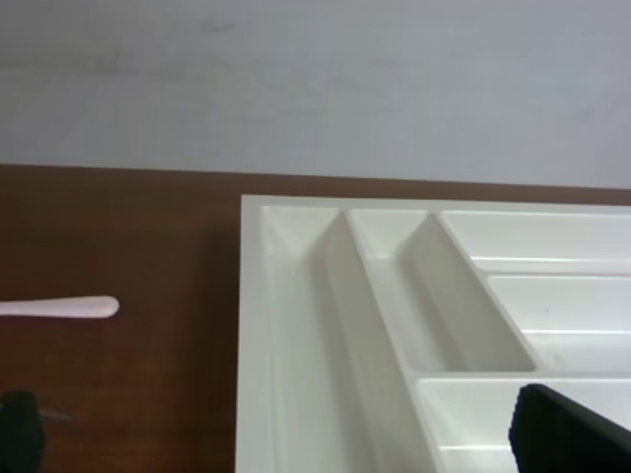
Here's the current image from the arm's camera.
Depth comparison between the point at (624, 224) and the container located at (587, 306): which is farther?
the point at (624, 224)
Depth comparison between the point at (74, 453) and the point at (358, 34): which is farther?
the point at (358, 34)
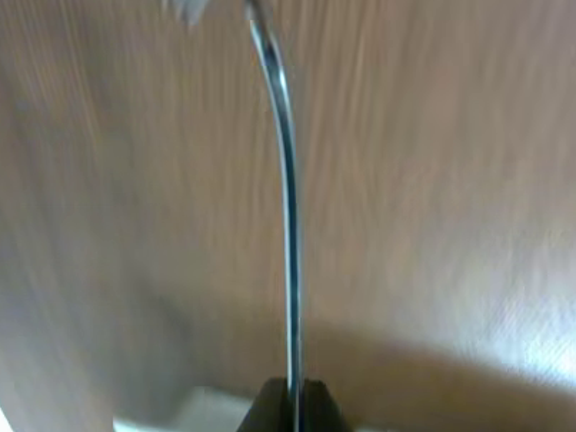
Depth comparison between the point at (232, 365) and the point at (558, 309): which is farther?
the point at (232, 365)
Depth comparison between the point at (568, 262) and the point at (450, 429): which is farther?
the point at (450, 429)
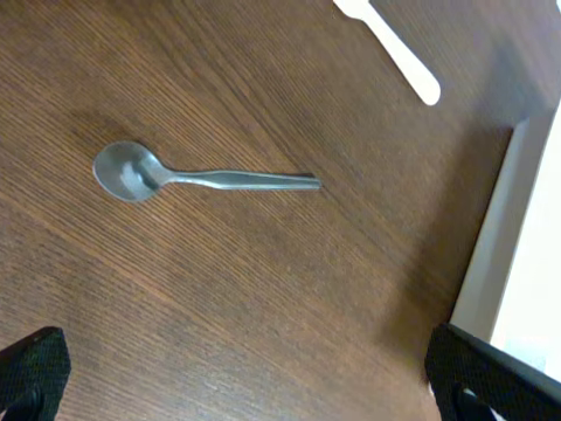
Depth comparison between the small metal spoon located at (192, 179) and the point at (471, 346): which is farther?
the small metal spoon located at (192, 179)
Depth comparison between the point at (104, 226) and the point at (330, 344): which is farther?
the point at (330, 344)
